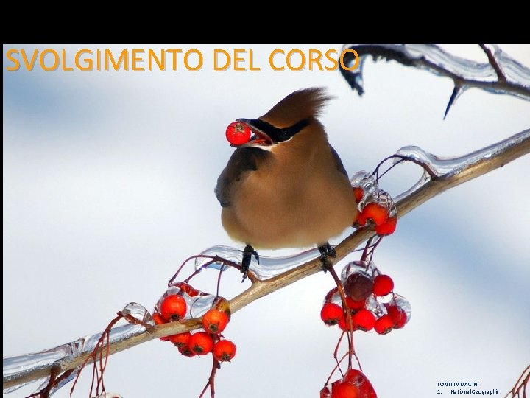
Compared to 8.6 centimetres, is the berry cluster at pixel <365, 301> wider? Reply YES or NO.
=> NO
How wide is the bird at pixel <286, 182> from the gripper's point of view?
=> 7.3 centimetres
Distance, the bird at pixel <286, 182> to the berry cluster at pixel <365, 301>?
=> 10.6 centimetres
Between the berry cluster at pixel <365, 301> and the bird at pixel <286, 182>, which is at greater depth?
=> the bird
